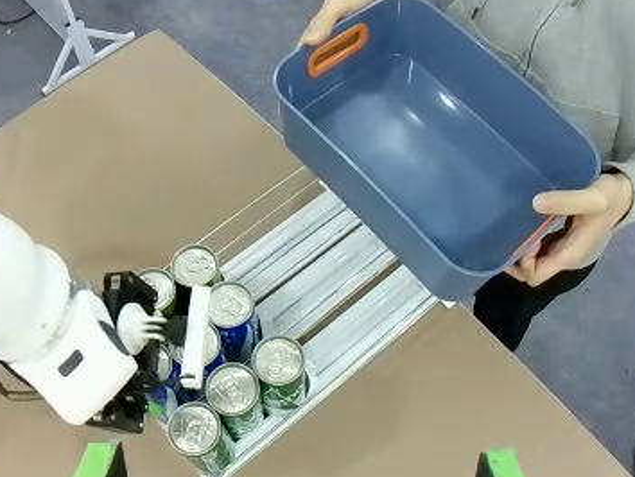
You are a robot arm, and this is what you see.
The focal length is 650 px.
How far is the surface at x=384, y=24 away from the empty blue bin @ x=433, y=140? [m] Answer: roughly 0.136 meters
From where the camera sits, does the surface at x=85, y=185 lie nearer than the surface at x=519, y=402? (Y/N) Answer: N
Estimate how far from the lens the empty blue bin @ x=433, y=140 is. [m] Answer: roughly 0.679 meters
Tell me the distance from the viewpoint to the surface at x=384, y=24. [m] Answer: roughly 0.667 meters
